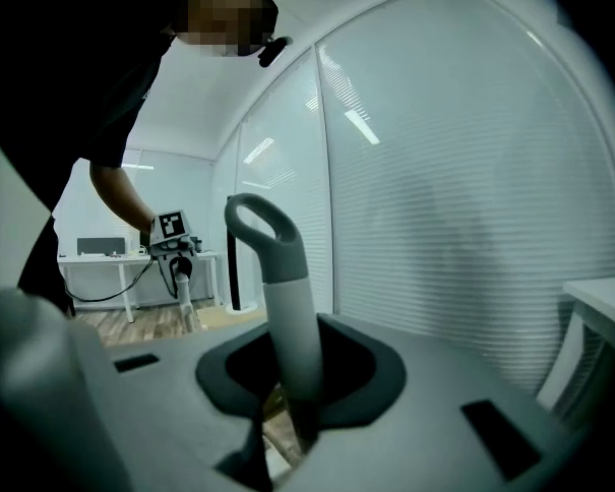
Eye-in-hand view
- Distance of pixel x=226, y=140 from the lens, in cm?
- 168.8 cm
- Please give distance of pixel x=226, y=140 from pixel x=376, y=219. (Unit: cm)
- 222.4 cm
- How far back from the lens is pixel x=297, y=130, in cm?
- 76.2 cm
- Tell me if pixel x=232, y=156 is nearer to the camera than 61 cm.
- No
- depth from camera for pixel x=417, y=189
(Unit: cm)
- 40.3 cm
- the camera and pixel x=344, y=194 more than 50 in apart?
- No
